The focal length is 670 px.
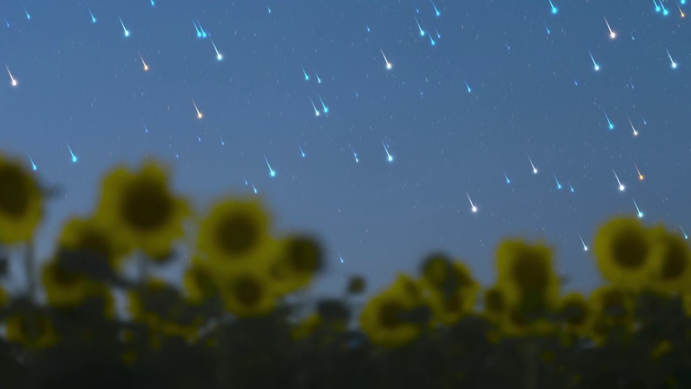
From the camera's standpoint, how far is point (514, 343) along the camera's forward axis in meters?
1.87

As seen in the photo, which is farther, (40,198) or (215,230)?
(215,230)

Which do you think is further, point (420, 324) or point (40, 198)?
point (420, 324)

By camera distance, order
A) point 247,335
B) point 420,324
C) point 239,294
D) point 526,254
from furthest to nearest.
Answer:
point 526,254, point 420,324, point 239,294, point 247,335

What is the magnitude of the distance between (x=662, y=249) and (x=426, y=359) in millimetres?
1333

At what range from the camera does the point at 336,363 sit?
1.27 metres

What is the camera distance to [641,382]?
81.7 inches

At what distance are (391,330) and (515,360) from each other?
38 centimetres

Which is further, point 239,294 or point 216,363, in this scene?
point 239,294

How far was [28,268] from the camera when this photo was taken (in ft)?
2.91

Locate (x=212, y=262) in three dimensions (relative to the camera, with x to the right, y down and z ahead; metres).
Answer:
(-0.24, 0.12, 1.21)

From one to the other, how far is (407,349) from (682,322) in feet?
3.39

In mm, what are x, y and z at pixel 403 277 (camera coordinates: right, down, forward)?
(195, 278, 2236)

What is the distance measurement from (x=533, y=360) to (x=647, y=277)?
945 millimetres

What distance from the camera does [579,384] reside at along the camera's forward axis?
2115 mm

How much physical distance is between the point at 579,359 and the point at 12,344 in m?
1.70

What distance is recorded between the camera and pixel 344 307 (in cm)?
116

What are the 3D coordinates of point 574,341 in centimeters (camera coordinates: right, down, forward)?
(77, 49, 224)

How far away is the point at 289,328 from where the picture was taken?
1.15m

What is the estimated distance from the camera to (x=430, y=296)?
173cm

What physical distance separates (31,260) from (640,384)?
1.86 metres

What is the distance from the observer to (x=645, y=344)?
2.05m

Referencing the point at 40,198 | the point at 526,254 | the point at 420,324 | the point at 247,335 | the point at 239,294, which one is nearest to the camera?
the point at 40,198
